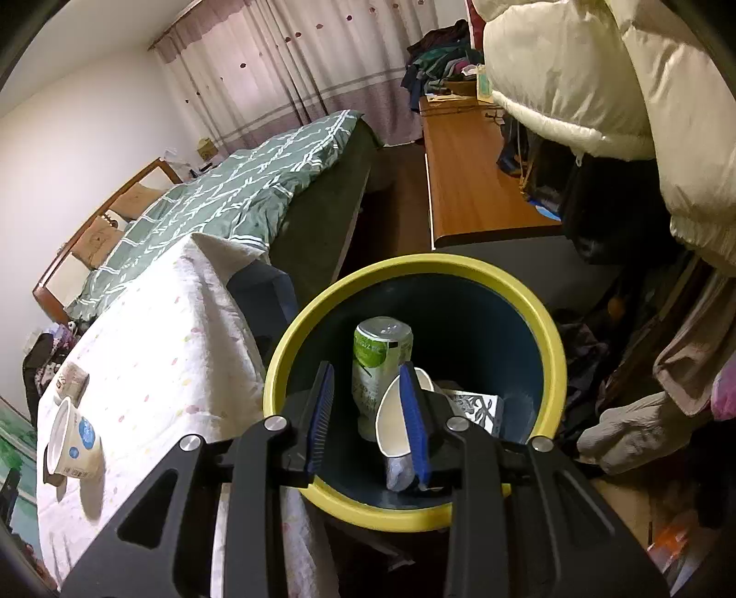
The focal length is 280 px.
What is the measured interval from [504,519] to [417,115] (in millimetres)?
2822

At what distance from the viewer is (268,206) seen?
0.811m

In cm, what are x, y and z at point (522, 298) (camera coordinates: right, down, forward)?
(12.5, -0.2, 20.0)

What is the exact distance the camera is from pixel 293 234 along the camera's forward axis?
33.79 inches

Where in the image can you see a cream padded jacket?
(597, 82)

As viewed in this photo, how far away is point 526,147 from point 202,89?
3373 mm

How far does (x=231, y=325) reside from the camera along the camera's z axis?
1.002ft

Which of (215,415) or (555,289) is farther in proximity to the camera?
(555,289)

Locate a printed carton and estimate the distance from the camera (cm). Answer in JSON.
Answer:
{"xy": [473, 406], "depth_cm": 27.0}

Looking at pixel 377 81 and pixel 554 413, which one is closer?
pixel 554 413

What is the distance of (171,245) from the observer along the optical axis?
1067 millimetres

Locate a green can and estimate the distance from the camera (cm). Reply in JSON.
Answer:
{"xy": [381, 354], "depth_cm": 26.1}

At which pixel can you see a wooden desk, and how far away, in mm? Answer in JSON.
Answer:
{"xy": [465, 183], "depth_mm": 571}

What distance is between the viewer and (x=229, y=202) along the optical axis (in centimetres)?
104.9

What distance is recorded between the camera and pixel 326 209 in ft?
3.535

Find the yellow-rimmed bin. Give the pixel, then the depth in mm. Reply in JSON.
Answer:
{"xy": [414, 267], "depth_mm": 266}

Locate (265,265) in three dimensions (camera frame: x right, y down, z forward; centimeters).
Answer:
(-16.6, -6.0, 45.0)

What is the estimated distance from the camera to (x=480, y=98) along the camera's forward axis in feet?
3.537

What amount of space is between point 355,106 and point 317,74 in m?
0.512

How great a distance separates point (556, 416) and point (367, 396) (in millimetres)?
188

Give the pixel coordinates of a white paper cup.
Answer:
(393, 422)

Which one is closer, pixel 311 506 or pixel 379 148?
pixel 311 506

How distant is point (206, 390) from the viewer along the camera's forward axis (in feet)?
0.610
